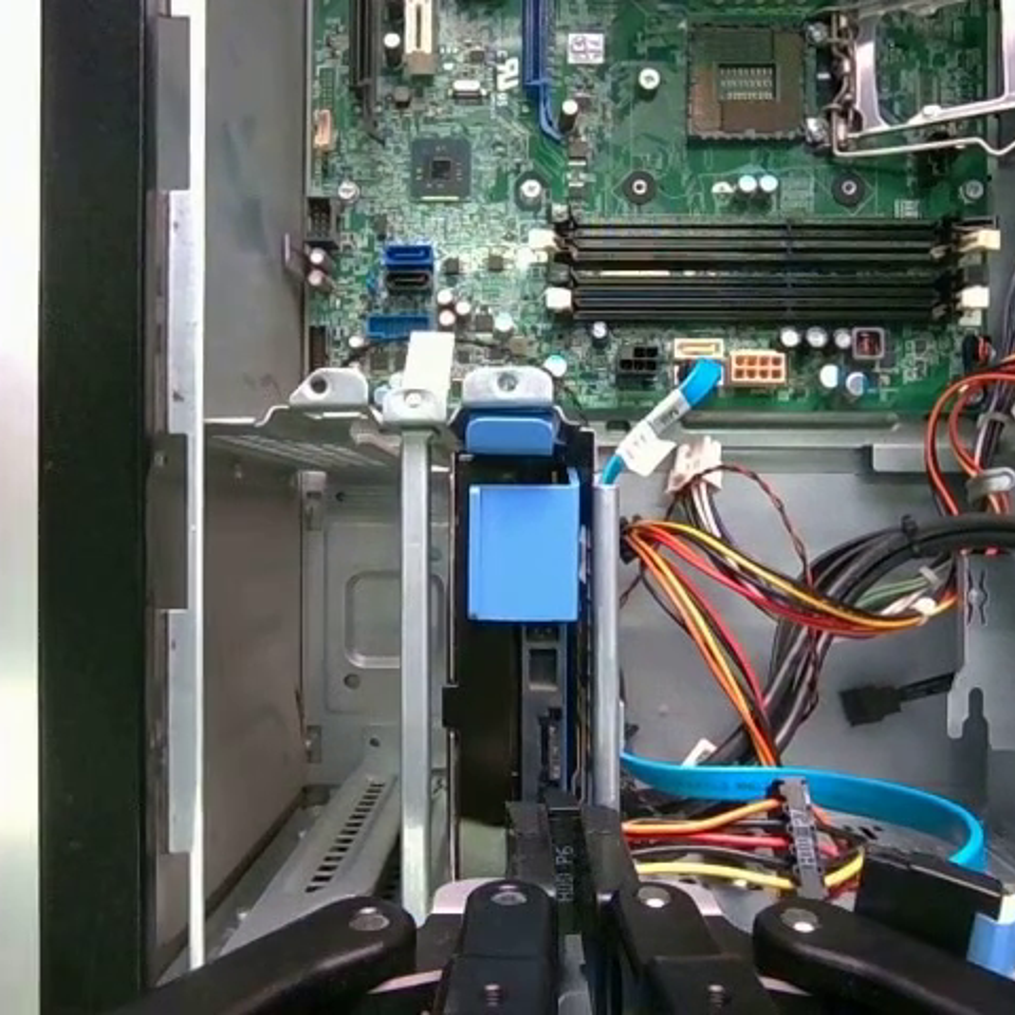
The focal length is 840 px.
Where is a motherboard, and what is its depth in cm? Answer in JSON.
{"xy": [591, 189], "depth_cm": 30.1}
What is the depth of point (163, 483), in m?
0.151
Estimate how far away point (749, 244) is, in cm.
29.3
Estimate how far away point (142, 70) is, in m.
0.146
